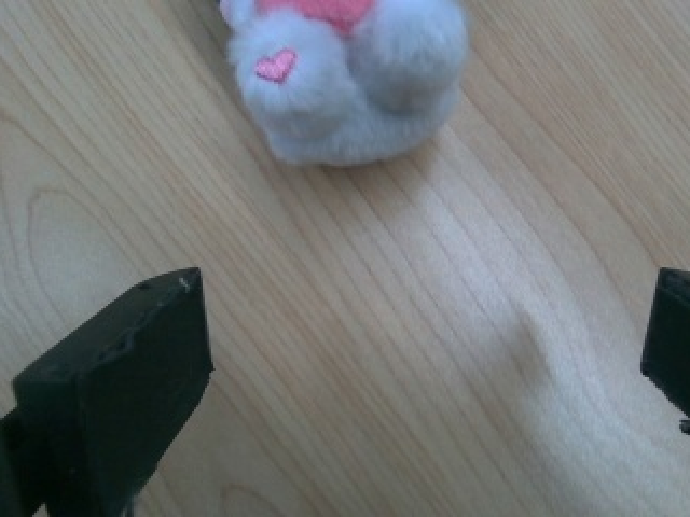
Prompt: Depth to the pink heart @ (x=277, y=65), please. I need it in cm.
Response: 10.9

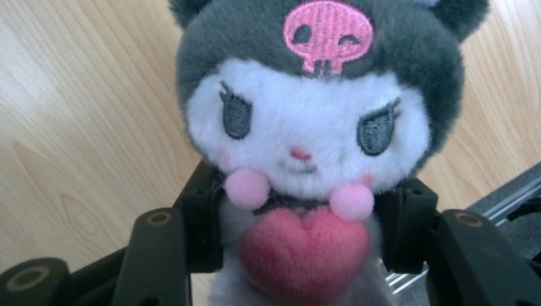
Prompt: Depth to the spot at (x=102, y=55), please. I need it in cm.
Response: 23.1

